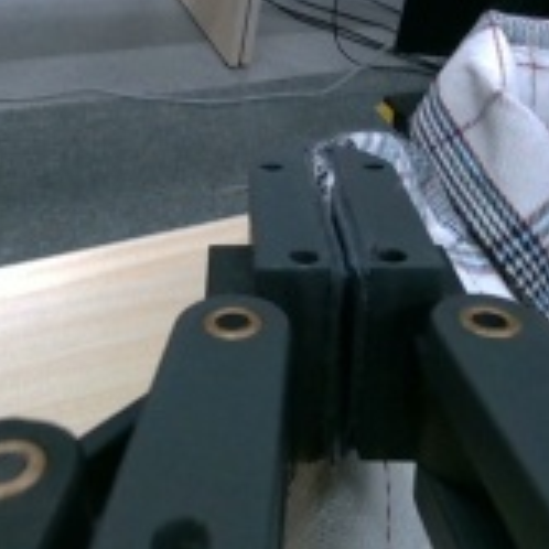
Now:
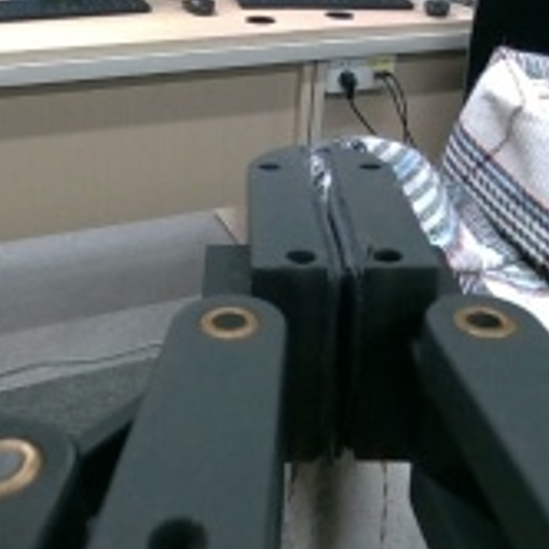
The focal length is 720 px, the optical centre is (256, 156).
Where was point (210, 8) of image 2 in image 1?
out of view
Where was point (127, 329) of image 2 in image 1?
[60, 74]
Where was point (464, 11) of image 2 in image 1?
out of view
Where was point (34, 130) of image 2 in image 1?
out of view
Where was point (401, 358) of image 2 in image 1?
on the gripper
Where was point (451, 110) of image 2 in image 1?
out of view
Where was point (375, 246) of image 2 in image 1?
on the gripper
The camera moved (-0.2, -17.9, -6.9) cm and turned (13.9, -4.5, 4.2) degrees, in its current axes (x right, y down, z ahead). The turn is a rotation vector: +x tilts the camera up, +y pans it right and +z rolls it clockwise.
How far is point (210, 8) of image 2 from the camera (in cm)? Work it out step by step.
Match in image 1: out of view, so can't triangulate
Depth ≈ 166.0 cm
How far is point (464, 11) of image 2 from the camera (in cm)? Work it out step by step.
Match in image 1: out of view, so can't triangulate
Depth ≈ 175.2 cm
